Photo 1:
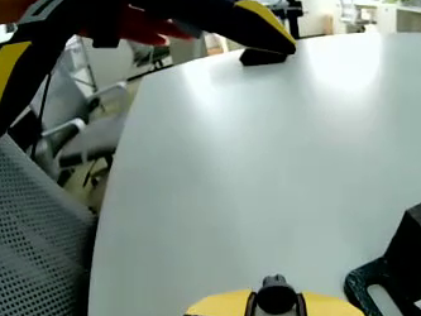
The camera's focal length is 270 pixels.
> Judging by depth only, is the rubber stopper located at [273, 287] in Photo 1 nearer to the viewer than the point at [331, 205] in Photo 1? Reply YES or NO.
YES
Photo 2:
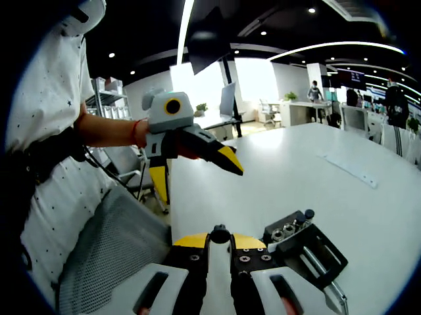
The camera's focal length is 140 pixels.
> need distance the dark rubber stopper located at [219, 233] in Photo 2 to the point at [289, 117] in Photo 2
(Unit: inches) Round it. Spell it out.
one hundred sixty-three inches
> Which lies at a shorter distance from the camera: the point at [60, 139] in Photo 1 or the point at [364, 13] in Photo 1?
the point at [60, 139] in Photo 1
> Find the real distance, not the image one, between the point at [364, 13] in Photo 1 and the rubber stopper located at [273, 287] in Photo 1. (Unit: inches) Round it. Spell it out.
one hundred eighty-four inches
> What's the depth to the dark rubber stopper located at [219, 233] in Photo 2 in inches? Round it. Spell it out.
five inches
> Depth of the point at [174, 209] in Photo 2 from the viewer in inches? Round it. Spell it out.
fourteen inches
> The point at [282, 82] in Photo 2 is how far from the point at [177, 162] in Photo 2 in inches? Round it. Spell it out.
two hundred twenty-eight inches
